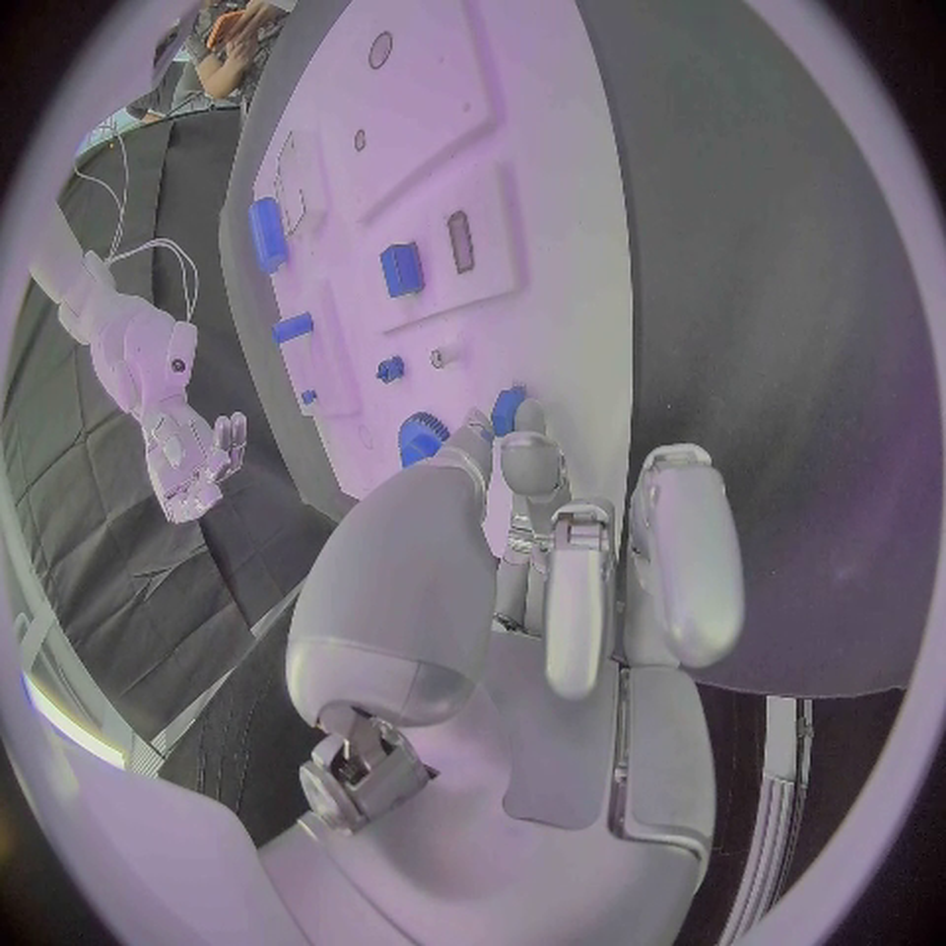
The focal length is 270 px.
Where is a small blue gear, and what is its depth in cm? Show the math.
Location: (422, 434)
Edges: (401, 456), (438, 420)
Size in pixels = √((438 − 401)² + (456 − 420)²) = 52 px
True size ≈ 4.0 cm
Distance = focal length × true size ÷ size in pixels = 270 × 4.0 ÷ 52 = 20.8 cm
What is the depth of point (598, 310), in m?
0.105
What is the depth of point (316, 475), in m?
0.480
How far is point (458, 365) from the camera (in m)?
0.164
